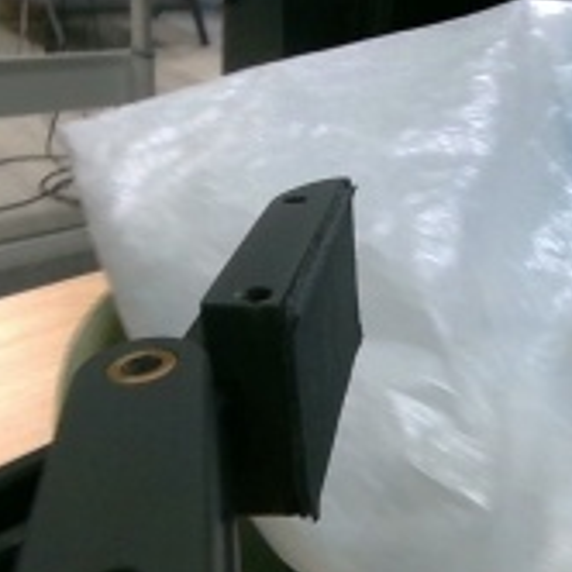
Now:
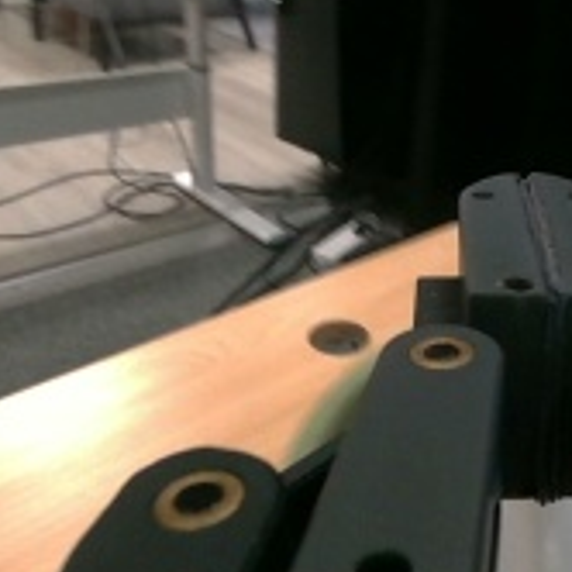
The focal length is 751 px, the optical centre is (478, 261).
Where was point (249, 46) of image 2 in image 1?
[201, 41]
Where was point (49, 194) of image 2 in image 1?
out of view
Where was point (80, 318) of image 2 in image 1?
hidden
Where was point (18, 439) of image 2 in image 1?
out of view
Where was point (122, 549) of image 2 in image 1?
on the gripper
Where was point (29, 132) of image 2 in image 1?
out of view
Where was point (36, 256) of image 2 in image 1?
out of view
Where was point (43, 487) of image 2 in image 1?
out of view
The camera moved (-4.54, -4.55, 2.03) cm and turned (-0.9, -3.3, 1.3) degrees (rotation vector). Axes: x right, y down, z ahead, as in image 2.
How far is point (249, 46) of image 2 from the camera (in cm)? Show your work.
In image 1: (201, 41)
Lens distortion: small
Corrected for the turn = (201, 41) rotated by (0.9, 3.3, -1.3) degrees = (243, 38)
Shift in y = 38 - 46 = -8 px, too small to triangulate
Estimated depth: about 365.4 cm
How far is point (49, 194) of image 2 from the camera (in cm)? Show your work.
In image 1: out of view, so can't triangulate
Estimated depth: about 207.6 cm
